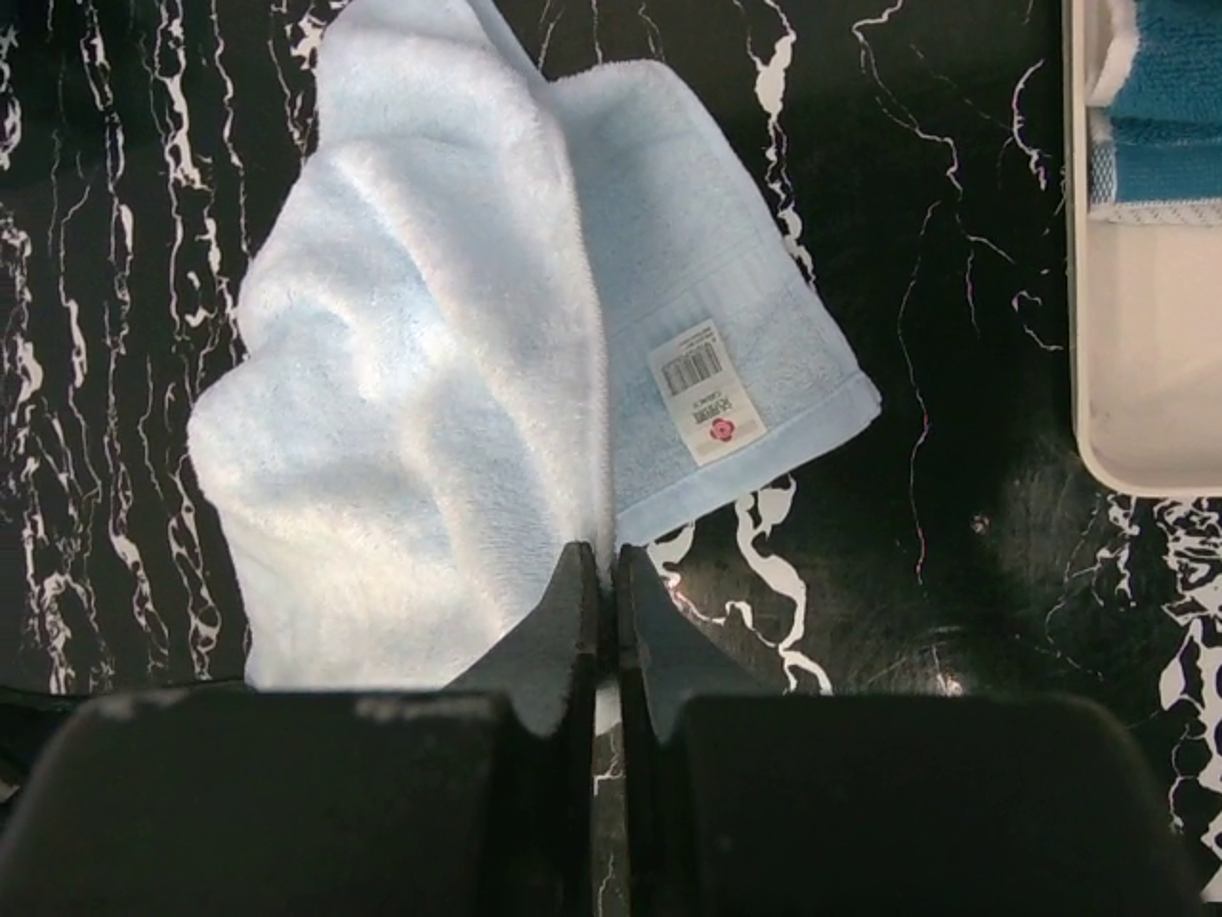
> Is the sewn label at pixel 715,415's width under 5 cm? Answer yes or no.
yes
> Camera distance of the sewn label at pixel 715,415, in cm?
about 28.7 cm
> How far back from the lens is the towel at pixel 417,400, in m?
about 0.210 m
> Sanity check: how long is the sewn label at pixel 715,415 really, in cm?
about 4.9 cm
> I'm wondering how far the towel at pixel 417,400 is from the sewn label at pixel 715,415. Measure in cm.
about 12.1 cm
